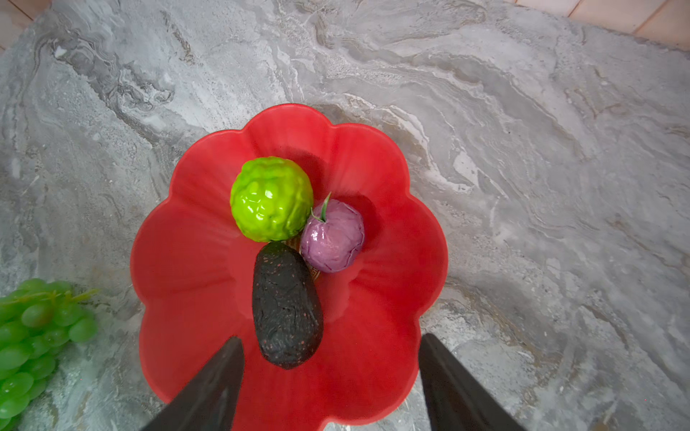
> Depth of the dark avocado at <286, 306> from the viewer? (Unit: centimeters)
Approximately 17.7cm
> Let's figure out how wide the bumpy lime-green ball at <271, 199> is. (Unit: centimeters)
Approximately 6.6cm
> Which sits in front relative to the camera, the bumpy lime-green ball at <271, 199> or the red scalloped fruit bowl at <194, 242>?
The bumpy lime-green ball
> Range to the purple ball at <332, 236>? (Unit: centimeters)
Approximately 18.6cm
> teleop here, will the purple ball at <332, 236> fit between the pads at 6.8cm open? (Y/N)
Y
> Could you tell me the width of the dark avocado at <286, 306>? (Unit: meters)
Approximately 0.051m
